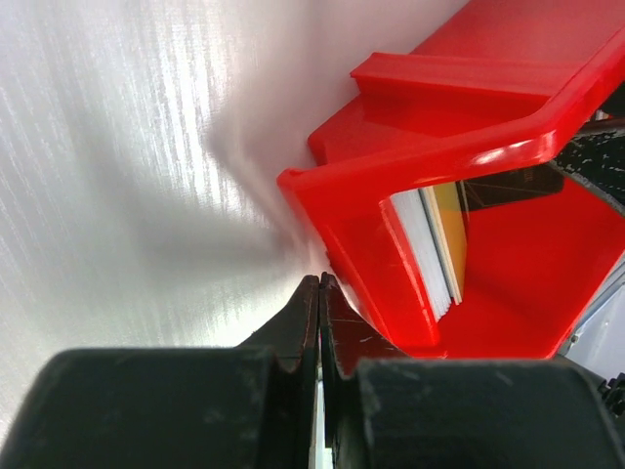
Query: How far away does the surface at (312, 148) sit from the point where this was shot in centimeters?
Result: 13.7 cm.
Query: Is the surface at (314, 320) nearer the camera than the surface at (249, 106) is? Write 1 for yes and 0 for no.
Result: 1
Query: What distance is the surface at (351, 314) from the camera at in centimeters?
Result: 10.1 cm.
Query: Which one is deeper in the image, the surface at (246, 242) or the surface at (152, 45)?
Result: The surface at (246, 242).
